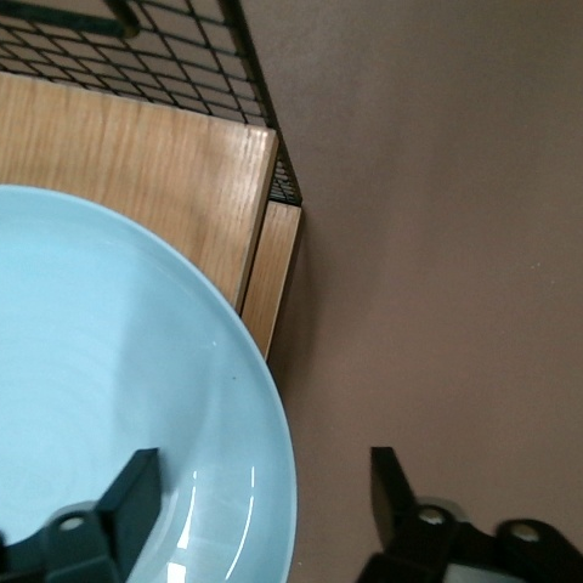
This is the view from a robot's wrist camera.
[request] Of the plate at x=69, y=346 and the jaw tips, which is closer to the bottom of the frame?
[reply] The jaw tips.
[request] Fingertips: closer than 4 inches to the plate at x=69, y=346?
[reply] Yes.
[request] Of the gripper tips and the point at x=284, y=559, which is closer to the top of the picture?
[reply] The gripper tips.
